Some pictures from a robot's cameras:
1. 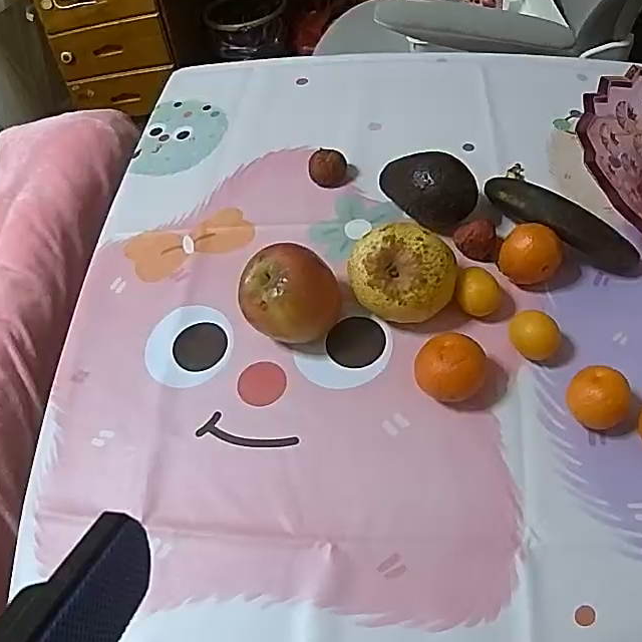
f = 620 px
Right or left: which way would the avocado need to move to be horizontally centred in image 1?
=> Left.
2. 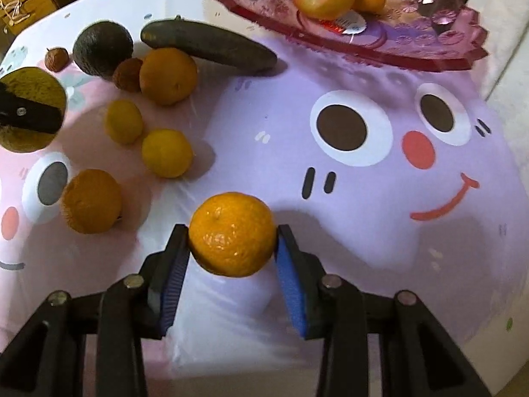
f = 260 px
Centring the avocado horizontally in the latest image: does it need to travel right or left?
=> Right.
